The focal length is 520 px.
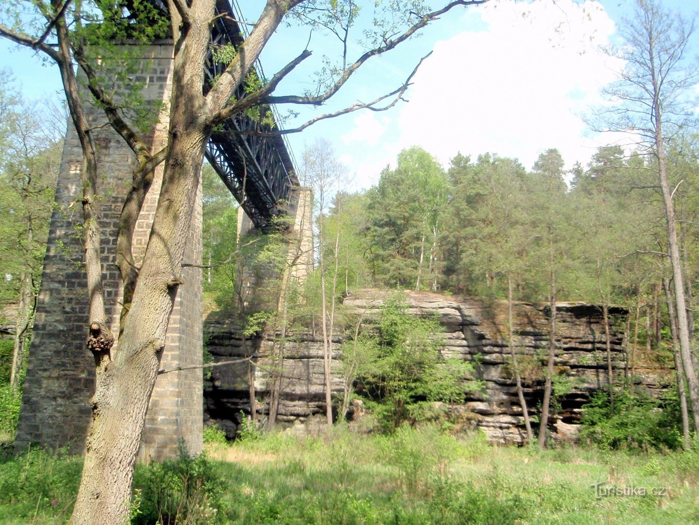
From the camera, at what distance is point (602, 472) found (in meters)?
12.7

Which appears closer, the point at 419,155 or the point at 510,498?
the point at 510,498

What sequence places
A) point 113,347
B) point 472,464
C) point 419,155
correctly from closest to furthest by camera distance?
point 113,347 < point 472,464 < point 419,155

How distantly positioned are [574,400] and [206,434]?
48.8 feet

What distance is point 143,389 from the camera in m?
4.77

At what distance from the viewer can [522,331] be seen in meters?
22.8

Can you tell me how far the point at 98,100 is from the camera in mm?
5840

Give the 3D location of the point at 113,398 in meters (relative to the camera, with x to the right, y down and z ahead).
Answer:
(-2.12, 1.22, 4.68)

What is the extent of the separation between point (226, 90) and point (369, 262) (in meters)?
25.5

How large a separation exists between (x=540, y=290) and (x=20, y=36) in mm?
23247

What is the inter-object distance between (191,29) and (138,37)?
329 cm

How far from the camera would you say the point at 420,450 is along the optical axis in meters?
8.95

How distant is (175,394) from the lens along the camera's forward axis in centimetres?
899

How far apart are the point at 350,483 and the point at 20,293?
49.3 feet

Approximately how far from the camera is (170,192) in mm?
5139

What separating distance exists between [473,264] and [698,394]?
13622 millimetres

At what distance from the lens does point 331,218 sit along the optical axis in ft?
74.6

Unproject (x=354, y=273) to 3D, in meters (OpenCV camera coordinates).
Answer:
(0.22, 0.55, 24.85)

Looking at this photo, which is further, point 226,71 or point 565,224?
point 565,224

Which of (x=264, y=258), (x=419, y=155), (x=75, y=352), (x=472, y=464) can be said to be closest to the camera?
(x=75, y=352)

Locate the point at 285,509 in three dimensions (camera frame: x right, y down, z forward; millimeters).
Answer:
(-832, 3232, 6780)

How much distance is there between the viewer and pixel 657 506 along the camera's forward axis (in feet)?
24.9

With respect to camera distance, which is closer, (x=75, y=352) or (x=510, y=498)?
(x=510, y=498)
